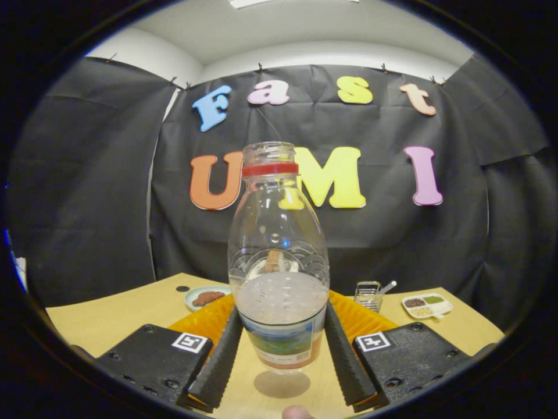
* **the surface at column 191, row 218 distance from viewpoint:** 34.7 in
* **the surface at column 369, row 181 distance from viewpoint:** 27.2 in
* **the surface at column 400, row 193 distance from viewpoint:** 25.4 in
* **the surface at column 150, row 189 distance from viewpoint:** 39.1 in
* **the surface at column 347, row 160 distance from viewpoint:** 28.6 in
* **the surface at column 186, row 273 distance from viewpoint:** 34.5 in
